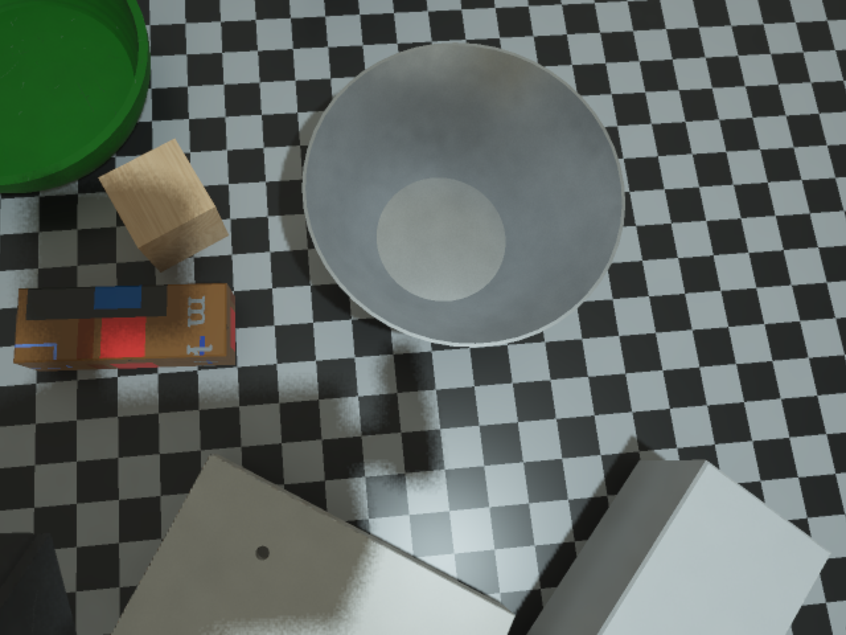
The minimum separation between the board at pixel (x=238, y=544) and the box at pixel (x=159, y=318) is 40 mm.
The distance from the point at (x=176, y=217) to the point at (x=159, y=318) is 43 mm.
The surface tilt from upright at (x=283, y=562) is 90°.
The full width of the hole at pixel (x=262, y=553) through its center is 6 mm.
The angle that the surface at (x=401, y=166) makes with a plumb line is 28°.
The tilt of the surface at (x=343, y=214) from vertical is 27°.
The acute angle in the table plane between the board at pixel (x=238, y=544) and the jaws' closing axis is 29°.
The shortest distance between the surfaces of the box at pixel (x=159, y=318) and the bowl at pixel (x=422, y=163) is 51 mm.
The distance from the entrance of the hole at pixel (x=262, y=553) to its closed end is 7 mm.
